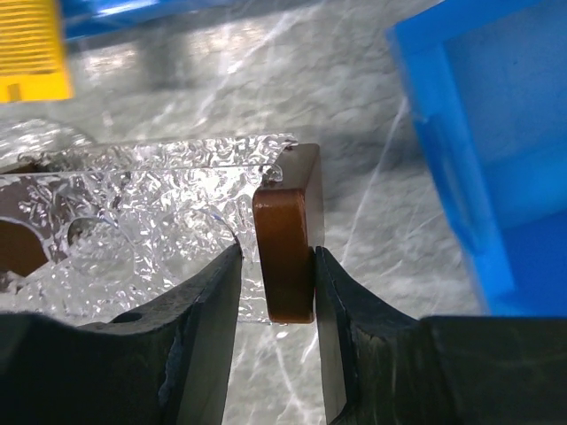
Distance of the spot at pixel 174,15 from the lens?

From the lens, the spot at pixel 174,15 is about 7.4 in away.

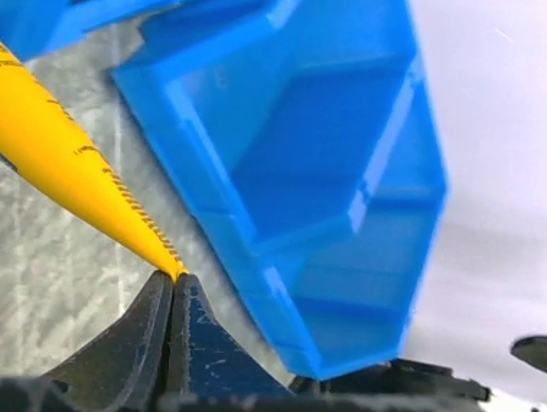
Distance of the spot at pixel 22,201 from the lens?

From the lens, the spot at pixel 22,201 is about 11.3 in away.

